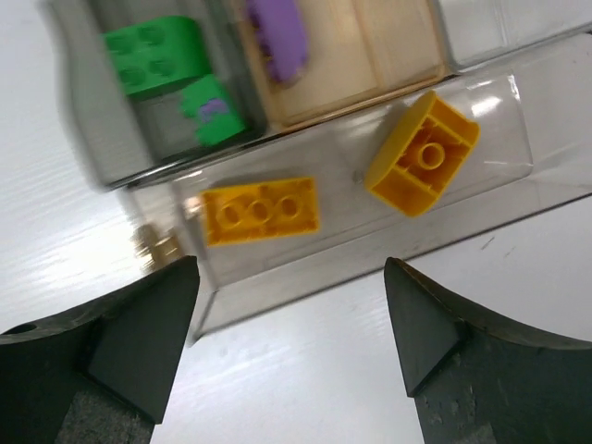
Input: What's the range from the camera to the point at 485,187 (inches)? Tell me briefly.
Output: Looking through the camera, the point at 485,187 is about 9.4 in away.
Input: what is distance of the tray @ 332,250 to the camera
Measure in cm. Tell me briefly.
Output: Looking through the camera, the tray @ 332,250 is about 23.6 cm away.
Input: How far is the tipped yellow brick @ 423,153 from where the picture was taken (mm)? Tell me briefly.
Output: In camera coordinates, the tipped yellow brick @ 423,153 has a depth of 191 mm.
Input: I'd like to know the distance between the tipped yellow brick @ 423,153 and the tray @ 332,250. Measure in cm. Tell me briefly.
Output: The Euclidean distance from the tipped yellow brick @ 423,153 to the tray @ 332,250 measures 8.4 cm.
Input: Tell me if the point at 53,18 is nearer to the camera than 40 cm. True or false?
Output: true
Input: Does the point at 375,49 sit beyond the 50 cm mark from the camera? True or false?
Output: false
